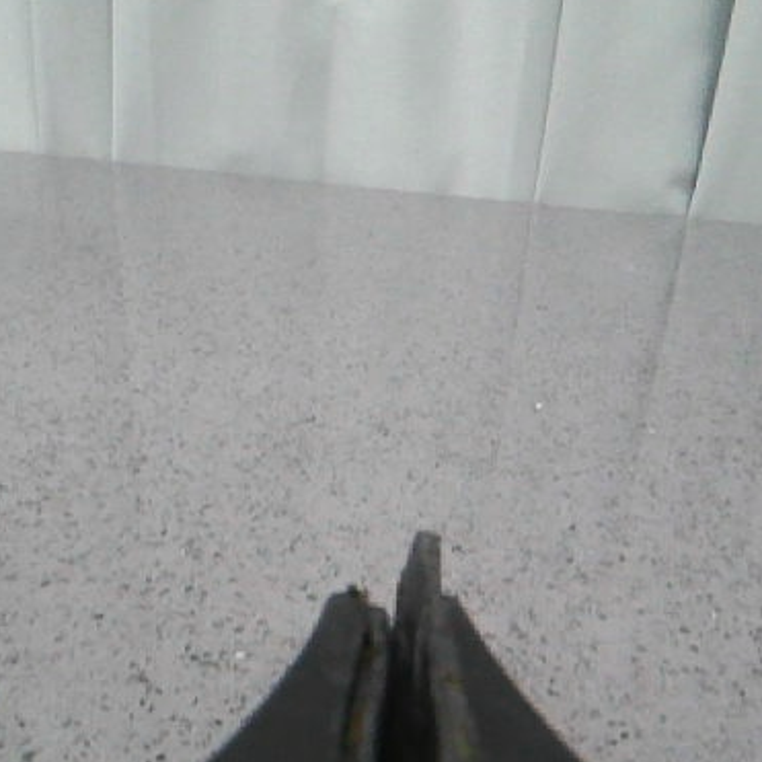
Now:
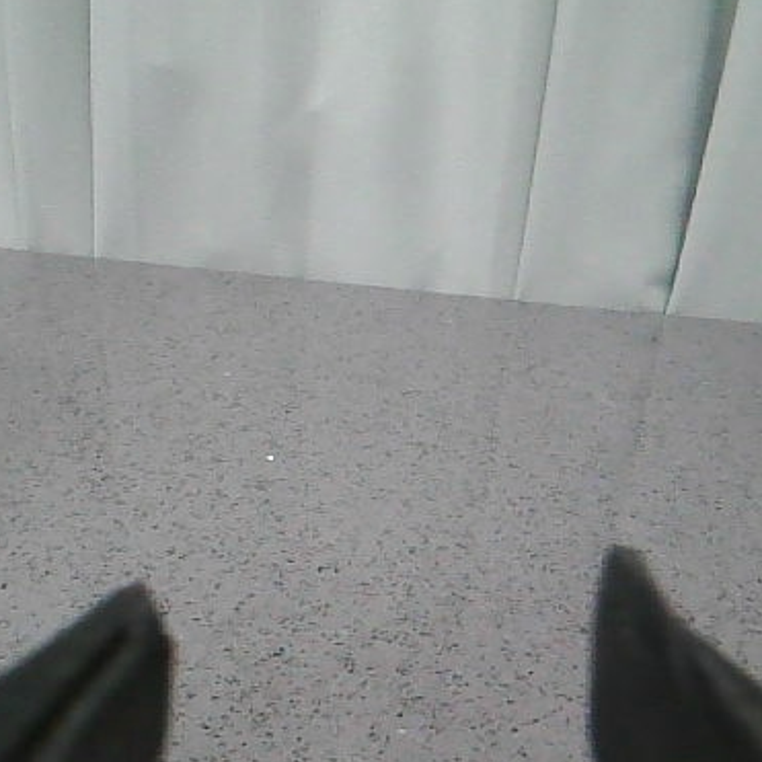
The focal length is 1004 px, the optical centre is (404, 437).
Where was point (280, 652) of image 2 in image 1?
[309, 417]
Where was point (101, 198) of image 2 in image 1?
[119, 98]
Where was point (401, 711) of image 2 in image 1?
[436, 461]
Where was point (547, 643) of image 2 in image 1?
[584, 422]
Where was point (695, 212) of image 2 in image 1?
[716, 107]
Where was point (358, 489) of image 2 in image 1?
[383, 317]
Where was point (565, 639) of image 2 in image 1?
[603, 420]
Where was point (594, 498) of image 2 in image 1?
[625, 330]
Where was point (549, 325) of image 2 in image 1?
[570, 220]
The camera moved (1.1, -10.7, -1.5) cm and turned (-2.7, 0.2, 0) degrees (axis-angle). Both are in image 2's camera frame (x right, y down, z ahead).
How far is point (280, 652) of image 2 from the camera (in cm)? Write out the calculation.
In image 1: (309, 417)
Lens distortion: small
With the camera's turn undone = (309, 417) rotated by (2.7, -0.2, 0) degrees = (305, 370)
Parallax in y = 370 - 652 = -282 px
Pixels from centre = 370 - 437 = -67 px
Depth = (focal length * move down - pixels from centre * move ahead) / parallax = (1004 * (-10.7) - (-67) * (-1.5)) / (-282) = (-10742.8 - 100.5) / (-282) = -10843.3 / (-282) = 38.5 cm
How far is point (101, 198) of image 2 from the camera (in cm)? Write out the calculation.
In image 1: (119, 98)
Lens distortion: small
With the camera's turn undone = (119, 98) rotated by (2.7, -0.2, 0) degrees = (110, 44)
Parallax in y = 44 - 198 = -154 px
Pixels from centre = 44 - 437 = -393 px
Depth = (focal length * move down - pixels from centre * move ahead) / parallax = (1004 * (-10.7) - (-393) * (-1.5)) / (-154) = (-10742.8 - 589.5) / (-154) = -11332.3 / (-154) = 73.6 cm
